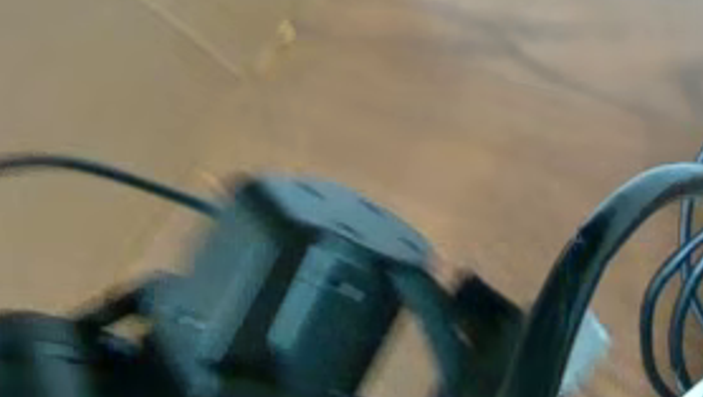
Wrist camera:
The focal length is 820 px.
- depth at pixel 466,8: 800 mm.
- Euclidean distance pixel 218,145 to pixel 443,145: 329 mm.
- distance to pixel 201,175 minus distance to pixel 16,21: 135 mm.
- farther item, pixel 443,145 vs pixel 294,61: Pixel 294,61.
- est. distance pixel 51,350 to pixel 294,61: 719 mm.
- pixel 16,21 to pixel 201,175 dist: 243 mm.
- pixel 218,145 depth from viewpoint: 963 mm.
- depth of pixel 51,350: 257 mm.
